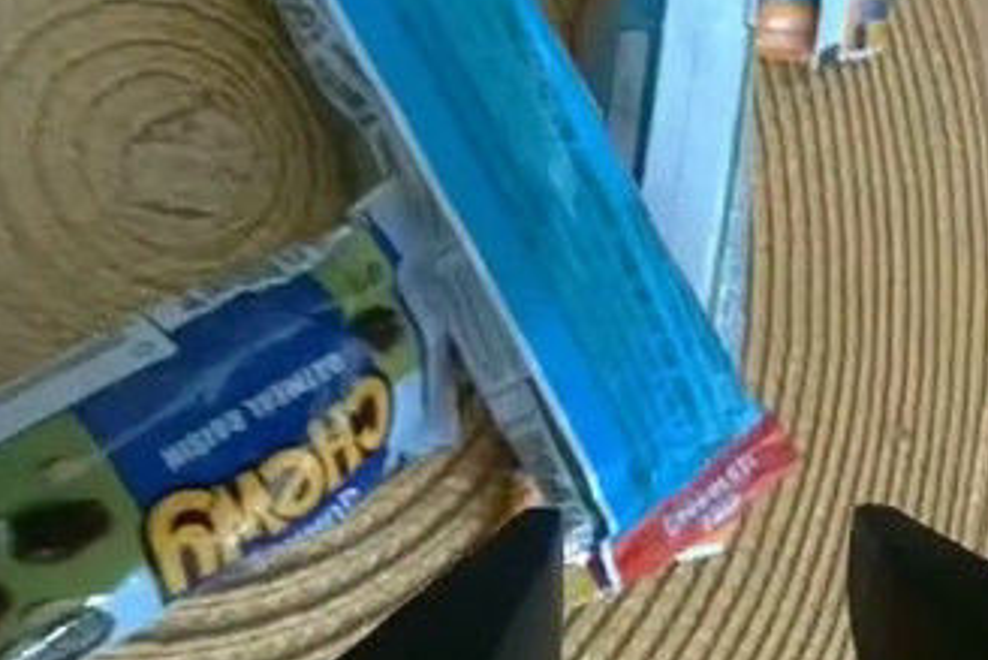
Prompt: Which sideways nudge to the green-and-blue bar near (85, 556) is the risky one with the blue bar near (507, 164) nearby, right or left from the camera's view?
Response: right

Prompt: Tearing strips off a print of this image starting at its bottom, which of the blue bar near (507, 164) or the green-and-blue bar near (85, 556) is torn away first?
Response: the green-and-blue bar

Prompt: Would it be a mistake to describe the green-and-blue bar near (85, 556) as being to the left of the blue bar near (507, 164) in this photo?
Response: no

